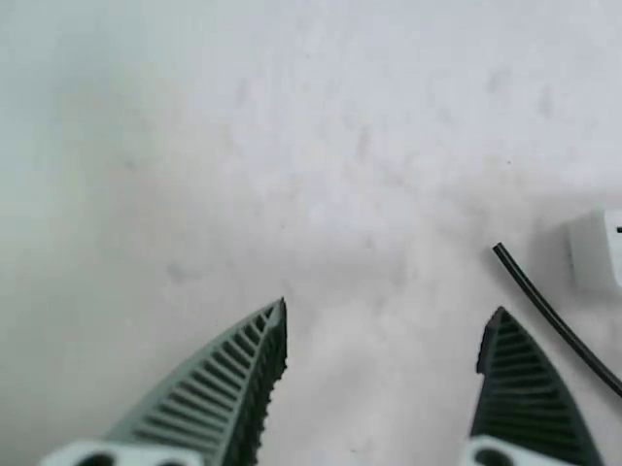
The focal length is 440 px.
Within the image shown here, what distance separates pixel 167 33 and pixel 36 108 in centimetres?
6.0

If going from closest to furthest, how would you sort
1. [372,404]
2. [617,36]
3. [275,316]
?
[275,316] < [372,404] < [617,36]

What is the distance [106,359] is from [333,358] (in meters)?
0.08

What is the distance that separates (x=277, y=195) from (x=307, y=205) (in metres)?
0.01

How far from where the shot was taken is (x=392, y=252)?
0.16 m

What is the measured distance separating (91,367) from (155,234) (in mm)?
51

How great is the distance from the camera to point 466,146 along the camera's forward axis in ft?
0.54

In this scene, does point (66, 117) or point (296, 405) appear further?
point (66, 117)

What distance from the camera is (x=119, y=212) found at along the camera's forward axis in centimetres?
16.4

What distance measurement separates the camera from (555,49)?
171mm

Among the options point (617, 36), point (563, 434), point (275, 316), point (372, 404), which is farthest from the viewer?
point (617, 36)

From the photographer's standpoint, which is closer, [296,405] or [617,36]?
[296,405]

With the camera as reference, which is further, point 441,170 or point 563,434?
point 441,170

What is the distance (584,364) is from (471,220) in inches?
2.36

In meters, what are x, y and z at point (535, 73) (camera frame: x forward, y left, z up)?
(0.170, -0.086, 0.061)

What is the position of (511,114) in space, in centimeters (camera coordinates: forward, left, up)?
(16.8, -7.6, 4.5)

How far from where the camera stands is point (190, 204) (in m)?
0.16

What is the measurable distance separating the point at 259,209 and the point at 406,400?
8.4cm

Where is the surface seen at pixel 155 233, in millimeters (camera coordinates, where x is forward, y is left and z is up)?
(162, 57, 0)

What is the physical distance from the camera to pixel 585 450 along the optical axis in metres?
0.08

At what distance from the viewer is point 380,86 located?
6.60 inches

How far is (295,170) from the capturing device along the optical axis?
16.3 centimetres

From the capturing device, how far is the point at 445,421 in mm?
150
